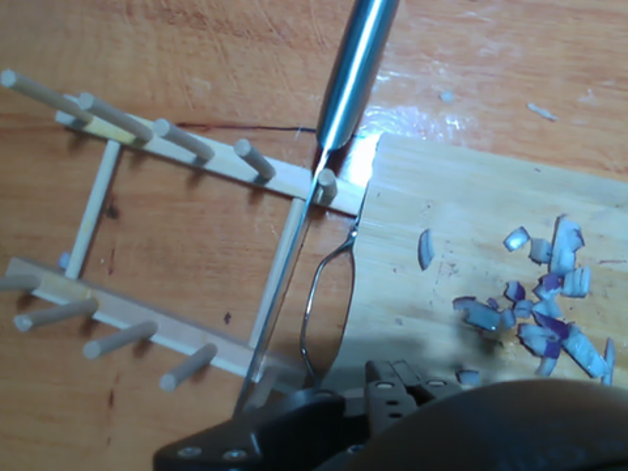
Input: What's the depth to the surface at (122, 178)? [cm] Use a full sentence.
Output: The surface at (122, 178) appears at a camera distance of 40.6 cm.
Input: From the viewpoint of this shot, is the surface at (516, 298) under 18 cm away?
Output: no
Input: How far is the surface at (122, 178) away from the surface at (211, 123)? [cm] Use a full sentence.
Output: distance from the surface at (122, 178) to the surface at (211, 123) is roughly 7.3 cm
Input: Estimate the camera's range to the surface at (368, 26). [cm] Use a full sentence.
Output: The distance between the lens and the surface at (368, 26) is 29.7 cm.
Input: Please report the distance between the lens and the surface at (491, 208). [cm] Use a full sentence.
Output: The camera is separated from the surface at (491, 208) by 37.5 cm.
